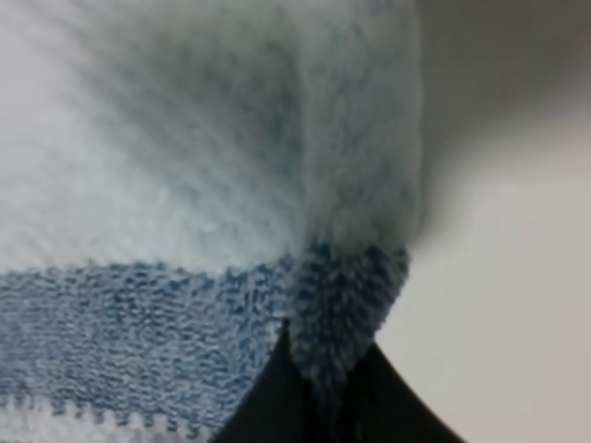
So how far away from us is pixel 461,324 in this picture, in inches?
~6.8 in
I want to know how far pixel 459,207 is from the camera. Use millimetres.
~157 mm
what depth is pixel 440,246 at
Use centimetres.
~16.3 cm
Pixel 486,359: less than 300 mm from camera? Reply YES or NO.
YES
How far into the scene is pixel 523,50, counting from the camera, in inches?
~5.4 in
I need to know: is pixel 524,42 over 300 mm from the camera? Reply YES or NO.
NO
